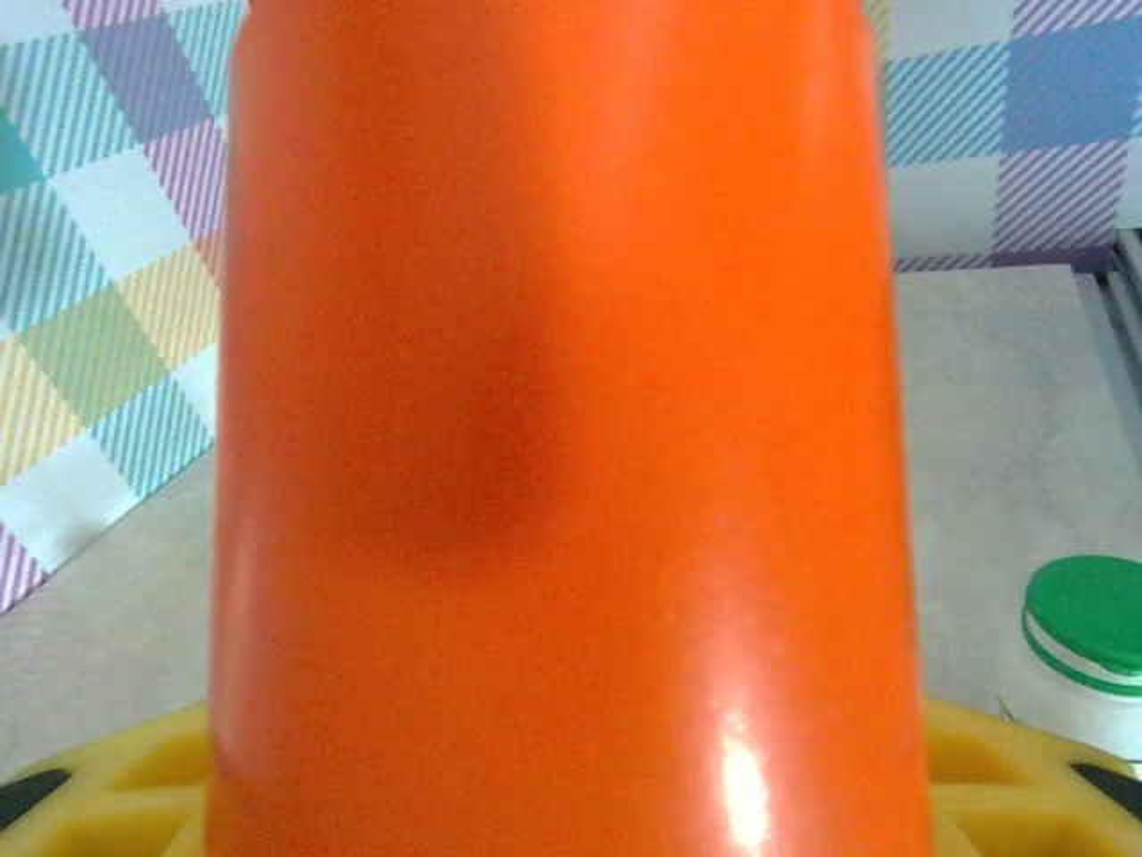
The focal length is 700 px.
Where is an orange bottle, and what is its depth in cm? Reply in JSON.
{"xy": [564, 590], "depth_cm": 4.6}
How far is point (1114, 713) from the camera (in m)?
0.191
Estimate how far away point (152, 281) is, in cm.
61.4
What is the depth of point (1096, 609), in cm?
19.6
